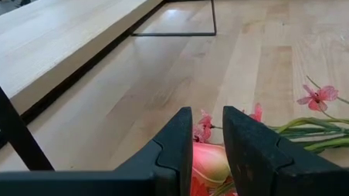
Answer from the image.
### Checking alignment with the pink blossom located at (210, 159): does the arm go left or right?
Right

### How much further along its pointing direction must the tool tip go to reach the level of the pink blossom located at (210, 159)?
5.9 cm

